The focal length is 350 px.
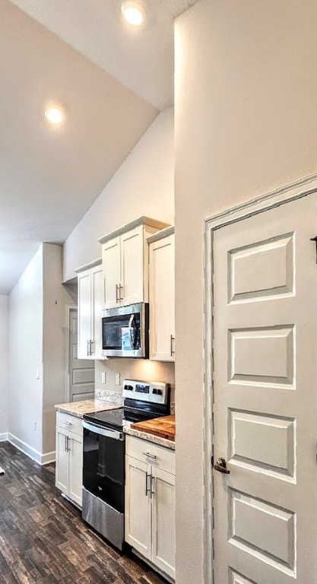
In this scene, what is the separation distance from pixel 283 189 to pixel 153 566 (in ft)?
8.38

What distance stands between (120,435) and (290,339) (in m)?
1.69

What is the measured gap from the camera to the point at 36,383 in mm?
4828

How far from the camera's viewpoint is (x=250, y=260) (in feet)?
5.36

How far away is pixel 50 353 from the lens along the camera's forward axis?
4.75 meters

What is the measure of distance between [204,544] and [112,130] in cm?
329

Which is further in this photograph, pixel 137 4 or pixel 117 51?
pixel 117 51

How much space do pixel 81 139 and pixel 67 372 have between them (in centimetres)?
305

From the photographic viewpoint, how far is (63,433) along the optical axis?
11.4 ft

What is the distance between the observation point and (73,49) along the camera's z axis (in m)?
2.66

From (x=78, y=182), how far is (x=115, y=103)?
1.03 metres

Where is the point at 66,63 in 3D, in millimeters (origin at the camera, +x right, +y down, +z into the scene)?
(-717, -1780, 2742)

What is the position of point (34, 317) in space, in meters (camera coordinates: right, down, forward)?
(-1.76, 0.36, 5.00)

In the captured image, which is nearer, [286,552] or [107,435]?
[286,552]

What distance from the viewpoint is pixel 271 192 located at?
155 centimetres

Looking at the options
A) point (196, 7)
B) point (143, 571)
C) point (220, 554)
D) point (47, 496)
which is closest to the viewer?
point (220, 554)

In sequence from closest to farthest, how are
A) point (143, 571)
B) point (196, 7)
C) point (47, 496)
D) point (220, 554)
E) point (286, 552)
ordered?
1. point (286, 552)
2. point (220, 554)
3. point (196, 7)
4. point (143, 571)
5. point (47, 496)

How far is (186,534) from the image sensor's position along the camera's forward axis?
1863 mm

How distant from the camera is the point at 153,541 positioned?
7.64 ft

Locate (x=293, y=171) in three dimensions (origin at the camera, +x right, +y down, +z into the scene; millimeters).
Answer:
(568, -509, 1485)

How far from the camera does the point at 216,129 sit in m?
1.86

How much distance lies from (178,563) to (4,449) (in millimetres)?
4375

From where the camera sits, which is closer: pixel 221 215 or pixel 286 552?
pixel 286 552
